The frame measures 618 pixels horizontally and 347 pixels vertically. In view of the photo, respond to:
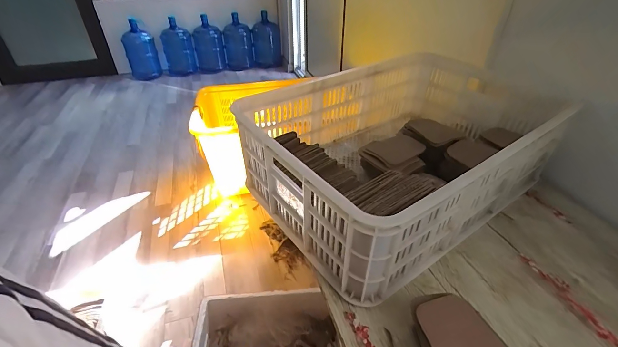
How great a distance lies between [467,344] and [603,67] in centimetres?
90.5

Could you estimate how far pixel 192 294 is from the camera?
1.155 m

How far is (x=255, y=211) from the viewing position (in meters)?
1.595

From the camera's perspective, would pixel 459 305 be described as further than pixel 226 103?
No

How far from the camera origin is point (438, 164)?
0.690 meters

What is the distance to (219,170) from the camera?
5.602ft

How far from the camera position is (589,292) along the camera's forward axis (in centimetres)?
53.9

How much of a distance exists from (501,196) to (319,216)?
40.4cm

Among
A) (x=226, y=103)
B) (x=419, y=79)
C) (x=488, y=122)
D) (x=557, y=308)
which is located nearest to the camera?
(x=557, y=308)

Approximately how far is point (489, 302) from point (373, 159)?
35.5cm

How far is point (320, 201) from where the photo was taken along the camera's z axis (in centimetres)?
48.0

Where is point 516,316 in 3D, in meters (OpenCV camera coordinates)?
(0.322, 0.222, 0.496)

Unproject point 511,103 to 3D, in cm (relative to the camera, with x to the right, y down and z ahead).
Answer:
(49.7, -17.2, 78.8)

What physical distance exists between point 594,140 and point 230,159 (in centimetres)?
139.8

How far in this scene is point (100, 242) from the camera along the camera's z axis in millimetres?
1457

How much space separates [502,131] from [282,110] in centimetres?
55.1

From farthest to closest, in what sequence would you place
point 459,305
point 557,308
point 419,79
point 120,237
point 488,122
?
point 120,237 → point 419,79 → point 488,122 → point 557,308 → point 459,305

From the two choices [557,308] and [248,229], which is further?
[248,229]

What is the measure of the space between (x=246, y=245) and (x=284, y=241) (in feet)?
0.623

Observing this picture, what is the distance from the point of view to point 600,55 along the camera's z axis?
2.805 feet

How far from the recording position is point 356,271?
47.6cm

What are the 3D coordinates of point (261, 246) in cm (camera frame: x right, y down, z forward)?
(-20.5, 31.8, 138.4)

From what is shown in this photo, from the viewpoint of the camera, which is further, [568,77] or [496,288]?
[568,77]
